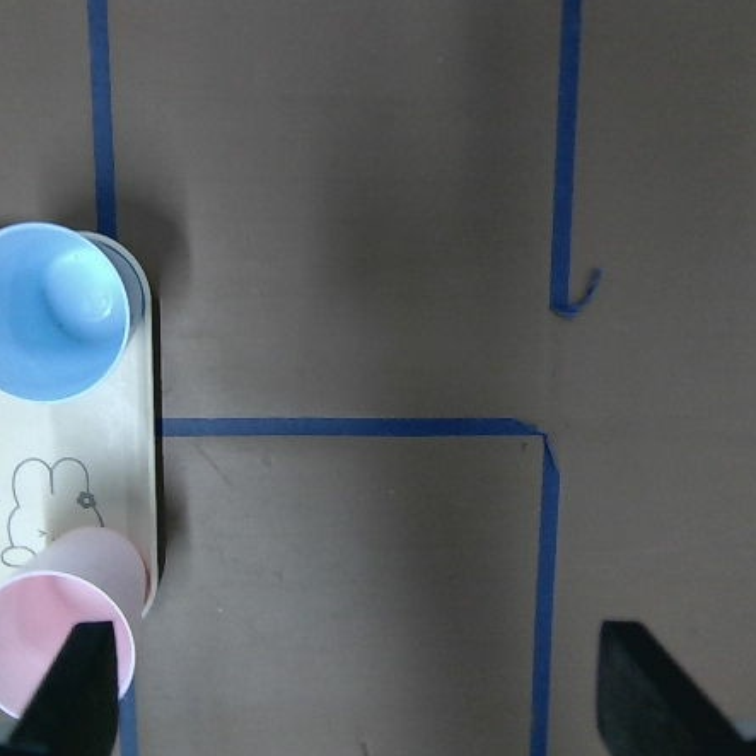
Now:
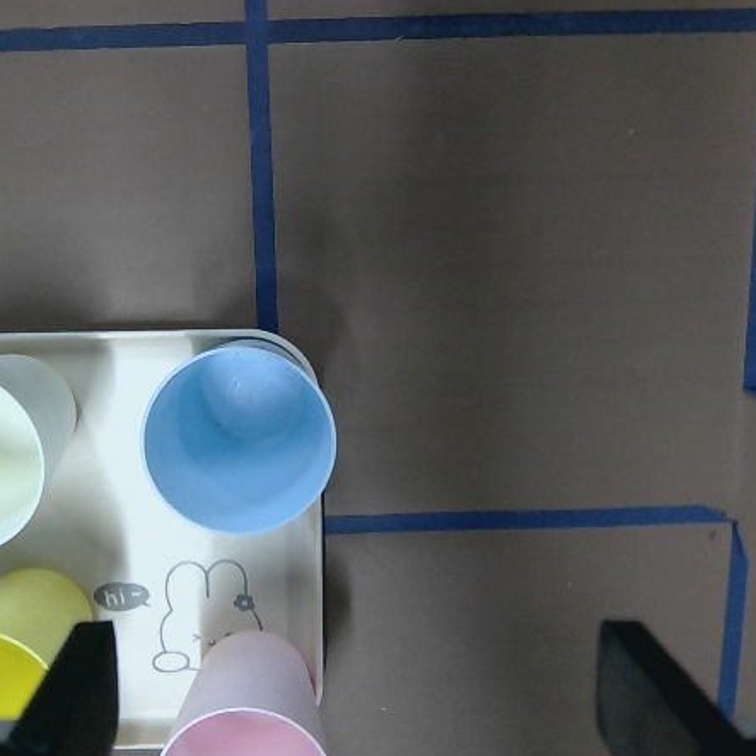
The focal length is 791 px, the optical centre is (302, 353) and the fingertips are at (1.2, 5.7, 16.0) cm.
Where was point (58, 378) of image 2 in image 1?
out of view
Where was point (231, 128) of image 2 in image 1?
[72, 45]
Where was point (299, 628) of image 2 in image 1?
[137, 527]
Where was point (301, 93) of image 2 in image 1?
[137, 13]
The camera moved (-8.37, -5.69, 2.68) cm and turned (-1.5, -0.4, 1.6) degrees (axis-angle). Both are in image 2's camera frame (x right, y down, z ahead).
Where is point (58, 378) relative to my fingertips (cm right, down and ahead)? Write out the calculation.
Match in image 1: out of view, so can't triangulate
Depth by eye: about 37.4 cm
Right of the camera = (x - centre x) * depth / focal length = (58 - 302) * 37.4 / 791 = -11.5 cm
Down from the camera = (y - centre y) * depth / focal length = (378 - 353) * 37.4 / 791 = 1.2 cm
Offset = (right, down, depth) - fingertips = (-11.5, 1.2, 37.4) - (1.2, 5.7, 16.0) = (-12.7, -4.5, 21.4) cm
If I closed now, would that point be between the fingertips? no
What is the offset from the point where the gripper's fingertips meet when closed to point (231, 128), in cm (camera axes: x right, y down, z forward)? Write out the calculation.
Match in image 1: (72, 45)
Lens distortion: small
Corrected for the turn = (72, 45) rotated by (1.5, 0.4, -1.6) degrees = (67, 28)
Disparity in x = 67 - 231 = -164 px
Pixels from centre = 67 - 302 = -235 px
Depth = (focal length * move right - pixels from centre * move ahead) / disparity = (791 * (-8.37) - (-235) * 2.68) / (-164) = (-6620.67 - (-629.8)) / (-164) = -5990.87 / (-164) = 36.5 cm
Right of the camera = (x - centre x) * depth / focal length = (231 - 302) * 36.5 / 791 = -3.3 cm
Down from the camera = (y - centre y) * depth / focal length = (128 - 353) * 36.5 / 791 = -10.4 cm
Offset = (right, down, depth) - fingertips = (-3.3, -10.4, 36.5) - (1.2, 5.7, 16.0) = (-4.5, -16.1, 20.5) cm
If I closed now, would that point be between the fingertips? no
